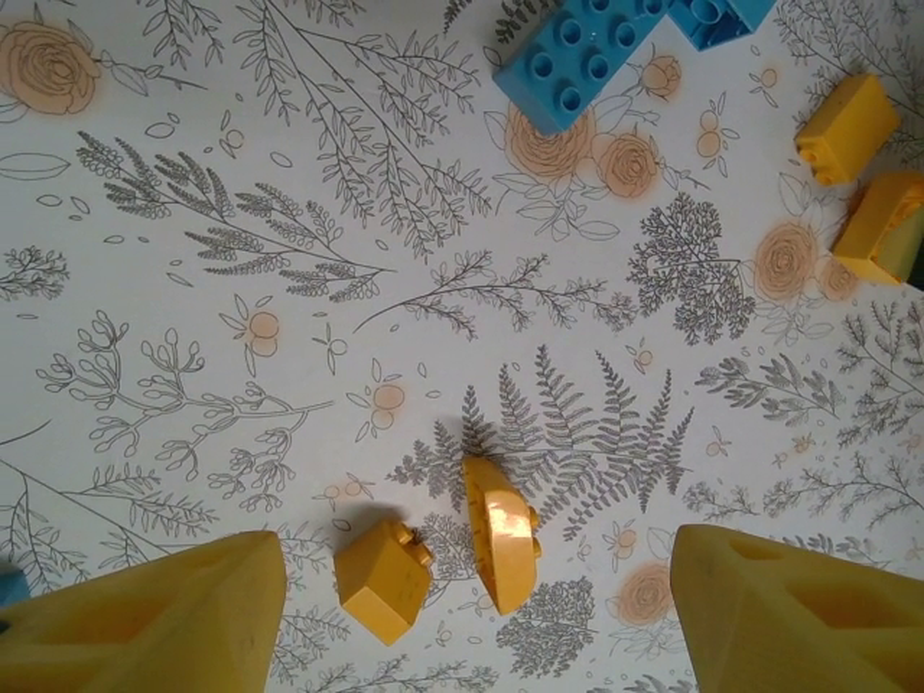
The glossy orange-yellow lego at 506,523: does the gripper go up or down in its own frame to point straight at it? down
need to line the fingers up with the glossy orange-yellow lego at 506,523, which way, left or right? right
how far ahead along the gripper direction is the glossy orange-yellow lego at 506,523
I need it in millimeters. 109
